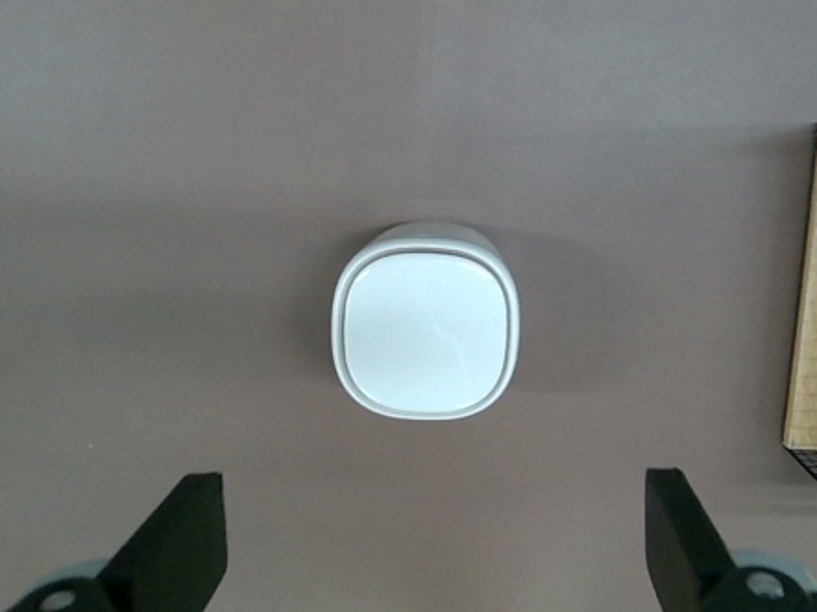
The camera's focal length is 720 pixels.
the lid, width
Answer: Best guess: 12.0 centimeters.
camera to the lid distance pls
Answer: I'd estimate 50.1 centimeters.
